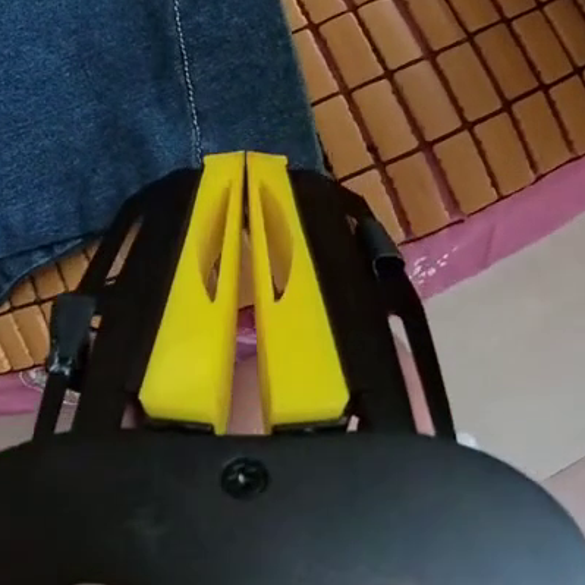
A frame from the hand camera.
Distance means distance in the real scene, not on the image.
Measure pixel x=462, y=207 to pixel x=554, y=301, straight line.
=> Roughly 73.6 centimetres
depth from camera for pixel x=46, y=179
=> Roughly 20.0 centimetres
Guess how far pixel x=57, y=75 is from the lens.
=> Roughly 18.0 centimetres
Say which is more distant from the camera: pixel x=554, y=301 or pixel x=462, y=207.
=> Pixel x=554, y=301
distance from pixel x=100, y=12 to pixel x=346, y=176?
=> Roughly 16.4 centimetres
